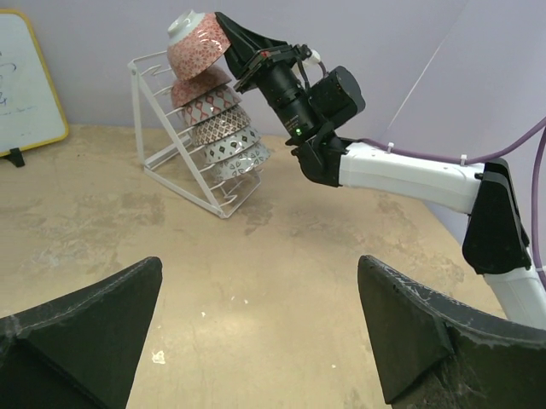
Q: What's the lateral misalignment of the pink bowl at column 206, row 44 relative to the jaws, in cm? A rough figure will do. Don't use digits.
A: left: nine centimetres
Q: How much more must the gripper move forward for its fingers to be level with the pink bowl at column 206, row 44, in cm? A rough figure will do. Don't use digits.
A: thirty-eight centimetres
